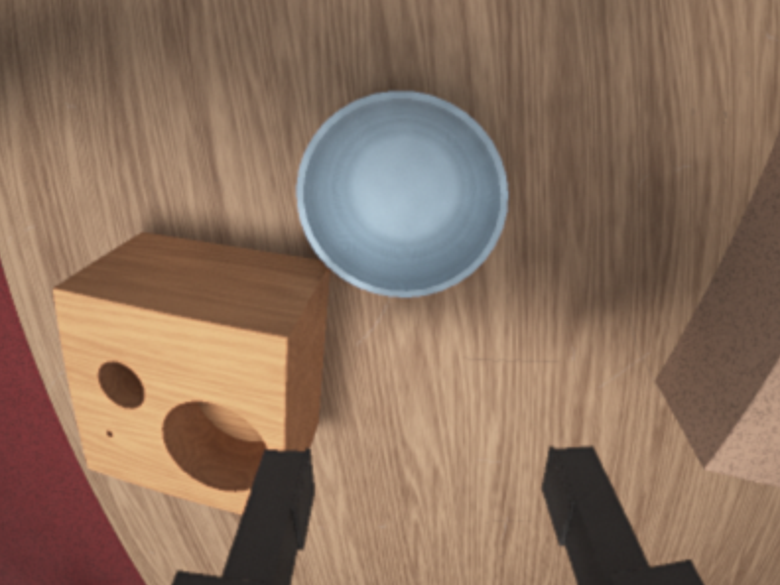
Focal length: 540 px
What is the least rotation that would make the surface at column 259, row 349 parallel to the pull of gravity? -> 90°
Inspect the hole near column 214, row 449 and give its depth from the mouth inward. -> 0.038 m
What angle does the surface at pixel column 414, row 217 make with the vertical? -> 90°
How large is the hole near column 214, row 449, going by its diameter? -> 0.051 m
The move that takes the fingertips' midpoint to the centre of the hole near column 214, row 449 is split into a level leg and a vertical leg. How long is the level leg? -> 0.096 m
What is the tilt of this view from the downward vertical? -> 24°
